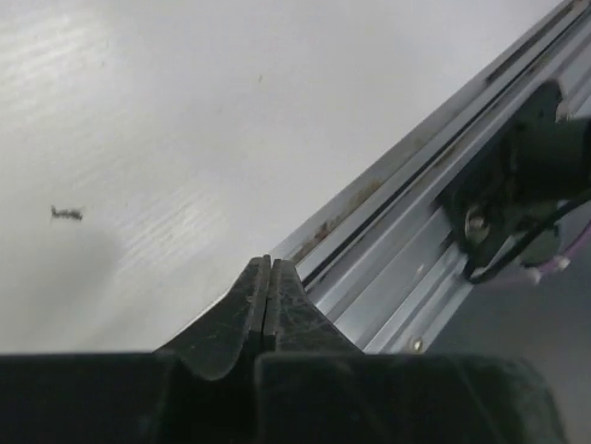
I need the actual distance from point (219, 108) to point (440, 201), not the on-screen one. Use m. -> Looks like 0.180 m.
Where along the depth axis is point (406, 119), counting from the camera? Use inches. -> 12.2 in.
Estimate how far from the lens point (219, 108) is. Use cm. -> About 22.6 cm.
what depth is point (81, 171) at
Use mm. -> 188 mm.
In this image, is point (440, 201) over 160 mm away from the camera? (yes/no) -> Yes.
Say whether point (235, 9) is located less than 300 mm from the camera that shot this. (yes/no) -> Yes.
